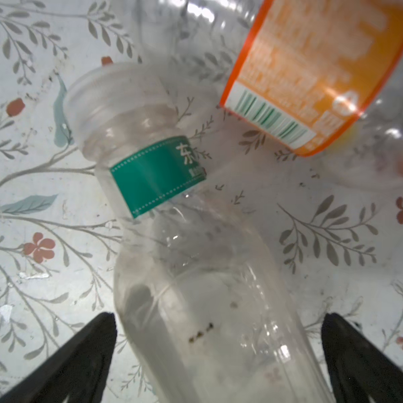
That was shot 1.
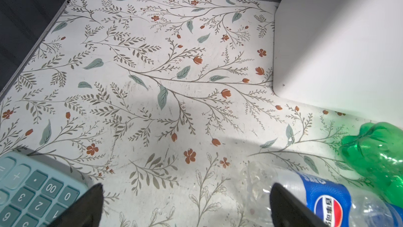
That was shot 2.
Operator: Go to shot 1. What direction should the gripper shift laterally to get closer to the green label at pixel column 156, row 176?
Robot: Left
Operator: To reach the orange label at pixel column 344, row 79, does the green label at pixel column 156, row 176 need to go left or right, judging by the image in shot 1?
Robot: Right
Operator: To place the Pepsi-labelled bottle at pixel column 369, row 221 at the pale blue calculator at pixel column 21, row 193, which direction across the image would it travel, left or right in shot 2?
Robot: Left
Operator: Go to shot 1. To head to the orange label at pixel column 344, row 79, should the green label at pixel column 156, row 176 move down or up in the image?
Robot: Up
